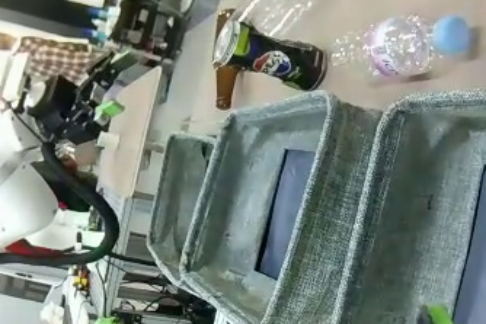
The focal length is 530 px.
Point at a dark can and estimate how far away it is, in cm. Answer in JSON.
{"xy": [296, 63], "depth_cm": 64.0}
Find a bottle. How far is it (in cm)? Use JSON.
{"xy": [399, 48], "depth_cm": 44.0}
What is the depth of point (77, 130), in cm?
75.1
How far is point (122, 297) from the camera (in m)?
2.491
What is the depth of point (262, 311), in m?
0.546
